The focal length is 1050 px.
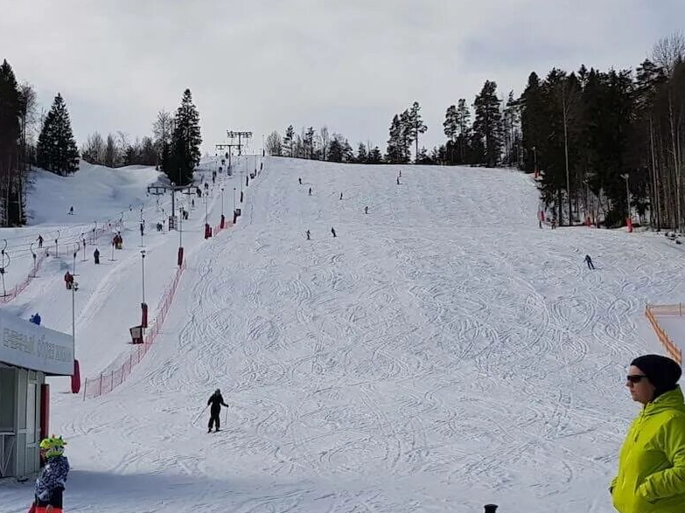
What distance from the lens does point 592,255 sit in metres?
52.4

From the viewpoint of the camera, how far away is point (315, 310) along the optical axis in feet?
138

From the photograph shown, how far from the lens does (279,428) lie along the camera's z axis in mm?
25988

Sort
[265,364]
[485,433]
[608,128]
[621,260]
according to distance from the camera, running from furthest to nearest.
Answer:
[608,128] > [621,260] > [265,364] > [485,433]

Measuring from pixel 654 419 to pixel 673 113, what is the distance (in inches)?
2451

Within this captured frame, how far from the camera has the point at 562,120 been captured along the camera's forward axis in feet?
265

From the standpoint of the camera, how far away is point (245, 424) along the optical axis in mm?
26495

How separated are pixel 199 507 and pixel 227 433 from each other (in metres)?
10.2

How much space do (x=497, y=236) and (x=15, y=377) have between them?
4176 centimetres

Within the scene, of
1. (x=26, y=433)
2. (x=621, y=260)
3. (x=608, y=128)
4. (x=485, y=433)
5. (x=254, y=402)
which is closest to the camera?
(x=26, y=433)

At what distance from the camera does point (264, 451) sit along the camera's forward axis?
74.8 ft

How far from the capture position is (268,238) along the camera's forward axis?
56.7m

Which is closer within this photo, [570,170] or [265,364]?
[265,364]

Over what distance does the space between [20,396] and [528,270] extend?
1290 inches

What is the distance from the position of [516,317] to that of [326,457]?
20.0m

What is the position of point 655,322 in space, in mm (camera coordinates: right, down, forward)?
(11276, 2402, 39361)

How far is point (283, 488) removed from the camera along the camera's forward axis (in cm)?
1754

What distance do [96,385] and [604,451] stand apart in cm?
1710

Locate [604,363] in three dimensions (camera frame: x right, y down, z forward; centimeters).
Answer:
(832, 340, 3453)

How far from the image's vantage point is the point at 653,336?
3830cm

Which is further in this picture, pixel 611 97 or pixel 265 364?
pixel 611 97

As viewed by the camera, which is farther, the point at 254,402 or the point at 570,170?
the point at 570,170

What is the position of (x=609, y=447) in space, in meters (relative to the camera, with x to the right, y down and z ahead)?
(5.50, 3.96, 22.51)
